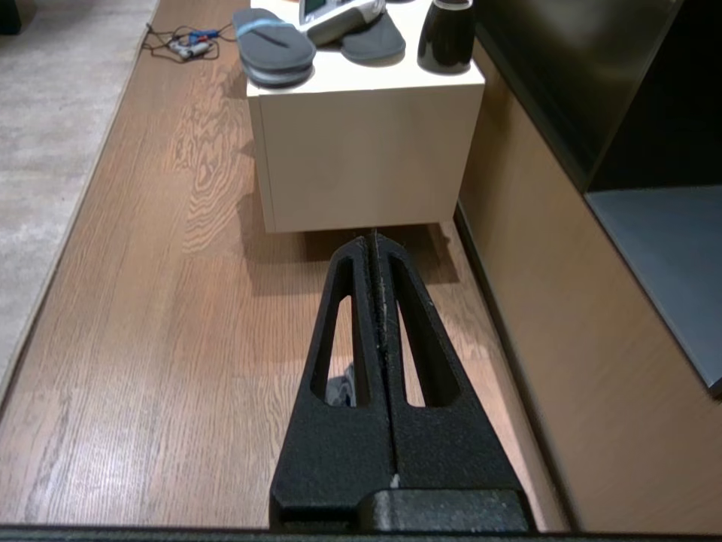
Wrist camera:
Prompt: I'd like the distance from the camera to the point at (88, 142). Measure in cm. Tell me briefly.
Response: Approximately 130 cm.

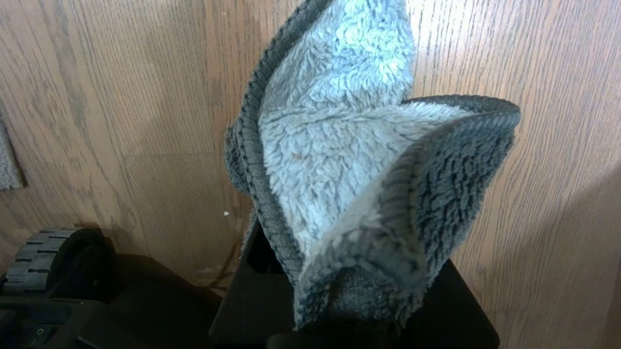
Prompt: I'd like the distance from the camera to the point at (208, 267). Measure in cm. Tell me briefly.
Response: Approximately 53 cm.

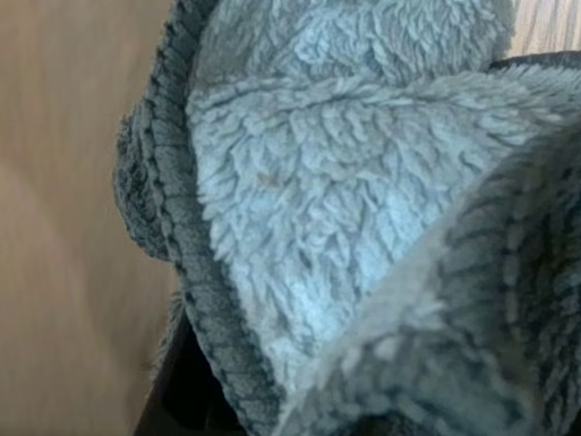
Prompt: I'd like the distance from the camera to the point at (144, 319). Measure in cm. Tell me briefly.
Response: Approximately 46 cm.

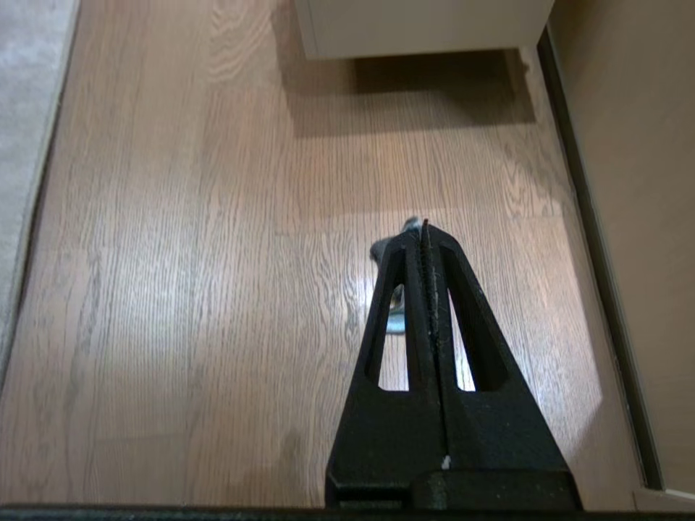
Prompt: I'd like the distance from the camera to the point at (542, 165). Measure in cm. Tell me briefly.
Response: Approximately 78 cm.

